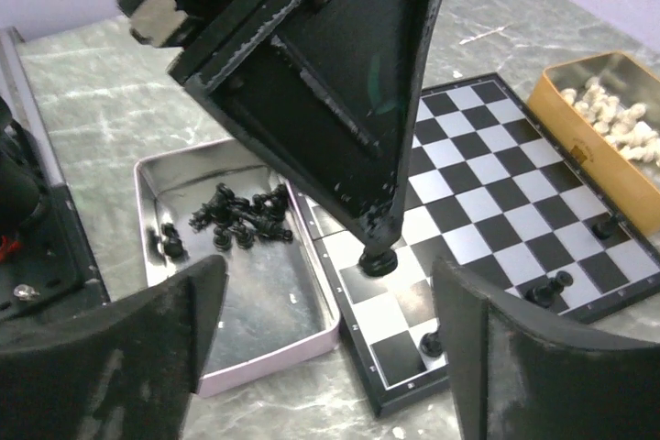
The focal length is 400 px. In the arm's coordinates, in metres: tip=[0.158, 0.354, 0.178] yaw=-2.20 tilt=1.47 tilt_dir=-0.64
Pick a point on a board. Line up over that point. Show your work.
Board: at (505, 202)
Spot straight below the gripper: (328, 376)
Error right in the picture ≈ 0.157 m
Error up in the picture ≈ 0.146 m
Picture right, in the arm's axes = (cos(yaw), sin(yaw)) = (cos(-2.20), sin(-2.20)) = (-0.589, -0.808)
Picture up, in the arm's axes = (-sin(yaw), cos(yaw)) = (0.808, -0.589)
Move = error right × picture right + error up × picture up = 0.157 × (-0.589, -0.808) + 0.146 × (0.808, -0.589) = (0.025, -0.213) m
Goal = tip + move = (0.158, 0.354) + (0.025, -0.213) = (0.183, 0.141) m
Distance to move = √(0.025² + (-0.213)²) = 0.214 m
Lined up before the move (within 0.02 m)? 0.214 ≥ 0.02, so no
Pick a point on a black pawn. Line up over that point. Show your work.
Black pawn: at (543, 293)
Spot straight below the gripper: (328, 376)
Error right in the picture ≈ 0.163 m
Error up in the picture ≈ 0.054 m
Picture right, in the arm's axes = (cos(yaw), sin(yaw)) = (cos(-2.20), sin(-2.20)) = (-0.589, -0.808)
Picture up, in the arm's axes = (-sin(yaw), cos(yaw)) = (0.808, -0.589)
Move = error right × picture right + error up × picture up = 0.163 × (-0.589, -0.808) + 0.054 × (0.808, -0.589) = (-0.052, -0.164) m
Goal = tip + move = (0.158, 0.354) + (-0.052, -0.164) = (0.106, 0.190) m
Distance to move = √((-0.052)² + (-0.164)²) = 0.172 m
Lined up before the move (within 0.02 m)? 0.172 ≥ 0.02, so no
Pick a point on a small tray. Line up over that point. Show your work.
Small tray: at (658, 199)
Spot straight below the gripper: (328, 376)
Error right in the picture ≈ 0.276 m
Error up in the picture ≈ 0.132 m
Picture right, in the arm's axes = (cos(yaw), sin(yaw)) = (cos(-2.20), sin(-2.20)) = (-0.589, -0.808)
Picture up, in the arm's axes = (-sin(yaw), cos(yaw)) = (0.808, -0.589)
Move = error right × picture right + error up × picture up = 0.276 × (-0.589, -0.808) + 0.132 × (0.808, -0.589) = (-0.056, -0.301) m
Goal = tip + move = (0.158, 0.354) + (-0.056, -0.301) = (0.102, 0.053) m
Distance to move = √((-0.056)² + (-0.301)²) = 0.306 m
Lined up before the move (within 0.02 m)? 0.306 ≥ 0.02, so no
